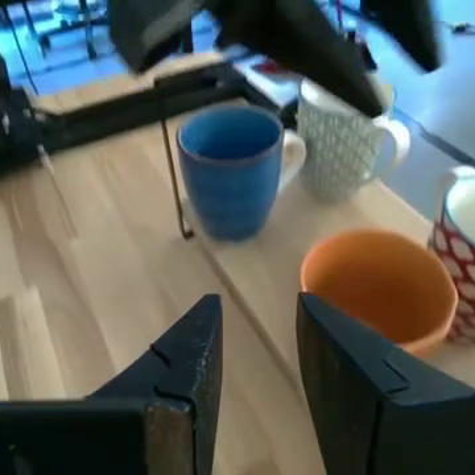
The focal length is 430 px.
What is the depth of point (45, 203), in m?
0.52
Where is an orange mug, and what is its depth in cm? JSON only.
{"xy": [375, 275], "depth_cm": 29.0}
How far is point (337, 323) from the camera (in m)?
0.09
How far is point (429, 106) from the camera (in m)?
2.18
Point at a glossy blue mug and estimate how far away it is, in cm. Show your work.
Position in the image: (234, 139)
Endpoints: (196, 214), (264, 110)
Apparent size = sqrt((264 - 196)^2 + (214 - 110)^2) = 124 px
True size: about 10.6 cm
Depth = focal length * true size / apparent size = 430 * 10.6 / 124 = 36.8 cm
